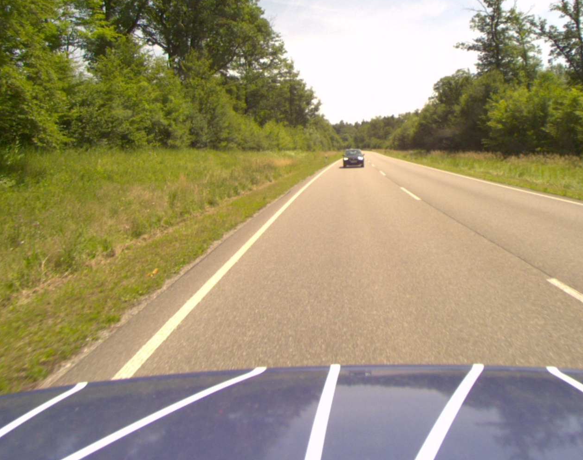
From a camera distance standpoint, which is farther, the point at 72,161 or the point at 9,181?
the point at 72,161

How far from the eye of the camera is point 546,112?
90.6 ft

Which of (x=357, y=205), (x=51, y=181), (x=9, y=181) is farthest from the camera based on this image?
(x=357, y=205)

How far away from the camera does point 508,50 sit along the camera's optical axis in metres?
50.6

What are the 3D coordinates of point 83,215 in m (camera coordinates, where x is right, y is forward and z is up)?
(-4.39, 9.62, 0.39)

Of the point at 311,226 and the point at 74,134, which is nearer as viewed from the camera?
the point at 311,226

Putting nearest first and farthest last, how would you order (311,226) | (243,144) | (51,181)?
(311,226)
(51,181)
(243,144)

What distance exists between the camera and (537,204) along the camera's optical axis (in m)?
11.3

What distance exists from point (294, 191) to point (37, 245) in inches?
414

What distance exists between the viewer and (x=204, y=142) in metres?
26.1

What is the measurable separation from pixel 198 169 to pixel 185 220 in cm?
822

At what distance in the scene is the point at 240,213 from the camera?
11.6 m

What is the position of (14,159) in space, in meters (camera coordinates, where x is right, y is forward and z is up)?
(-7.11, 11.62, 1.92)

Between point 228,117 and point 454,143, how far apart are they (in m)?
31.7

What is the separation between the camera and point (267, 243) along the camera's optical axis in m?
7.99

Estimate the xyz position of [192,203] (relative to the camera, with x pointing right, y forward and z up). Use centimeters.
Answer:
(-271, 1223, 81)

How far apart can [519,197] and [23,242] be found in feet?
41.6

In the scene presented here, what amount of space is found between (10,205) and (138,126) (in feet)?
36.9

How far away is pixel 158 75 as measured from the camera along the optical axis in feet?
76.4

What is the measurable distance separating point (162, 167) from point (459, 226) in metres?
12.2

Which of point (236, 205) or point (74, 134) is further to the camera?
point (74, 134)

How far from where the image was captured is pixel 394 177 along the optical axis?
23.0 metres

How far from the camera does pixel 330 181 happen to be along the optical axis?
21.5 meters
